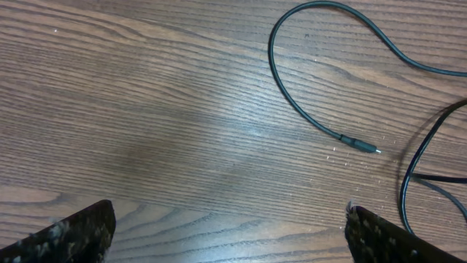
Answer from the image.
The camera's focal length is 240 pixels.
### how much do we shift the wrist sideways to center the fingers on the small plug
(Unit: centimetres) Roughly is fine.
12 cm to the right

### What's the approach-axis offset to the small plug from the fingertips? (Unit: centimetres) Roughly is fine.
13 cm

